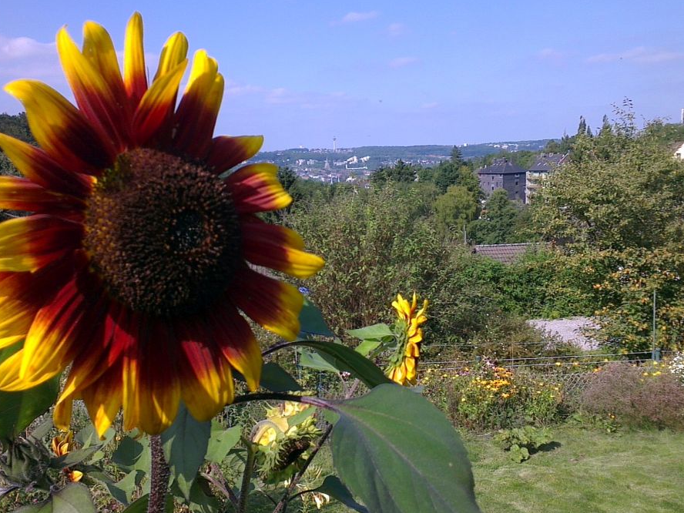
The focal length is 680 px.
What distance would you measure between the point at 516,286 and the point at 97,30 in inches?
834

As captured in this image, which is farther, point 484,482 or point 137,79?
point 484,482

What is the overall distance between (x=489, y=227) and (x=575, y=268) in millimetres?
32408

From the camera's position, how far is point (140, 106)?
0.56 meters

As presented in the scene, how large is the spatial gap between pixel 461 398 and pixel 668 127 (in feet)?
28.8

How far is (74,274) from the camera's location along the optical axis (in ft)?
1.79

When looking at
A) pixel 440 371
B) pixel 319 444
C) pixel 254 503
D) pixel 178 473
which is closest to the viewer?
pixel 178 473

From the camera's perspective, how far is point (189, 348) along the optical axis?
22.1 inches

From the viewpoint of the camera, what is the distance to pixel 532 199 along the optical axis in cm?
1519

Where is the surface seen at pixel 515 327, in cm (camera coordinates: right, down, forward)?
(339, 139, 1341)

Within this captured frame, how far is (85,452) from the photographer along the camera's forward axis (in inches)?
41.3

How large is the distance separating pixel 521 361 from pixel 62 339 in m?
11.6

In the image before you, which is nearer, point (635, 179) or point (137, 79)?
point (137, 79)

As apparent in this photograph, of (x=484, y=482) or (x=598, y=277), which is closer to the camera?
(x=484, y=482)

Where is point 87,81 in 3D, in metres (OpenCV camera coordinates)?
(-0.21, -0.15, 0.56)

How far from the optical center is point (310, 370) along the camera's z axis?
804 centimetres

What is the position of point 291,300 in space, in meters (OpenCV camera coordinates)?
(-0.04, 0.04, 0.59)

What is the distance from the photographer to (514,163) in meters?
74.4

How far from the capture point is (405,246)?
1185 centimetres

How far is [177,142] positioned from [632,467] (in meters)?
7.77

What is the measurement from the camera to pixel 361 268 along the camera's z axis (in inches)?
450

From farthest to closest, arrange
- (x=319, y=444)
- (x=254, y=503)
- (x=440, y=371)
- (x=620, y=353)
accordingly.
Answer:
(x=620, y=353), (x=440, y=371), (x=254, y=503), (x=319, y=444)

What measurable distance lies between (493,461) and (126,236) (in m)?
7.47
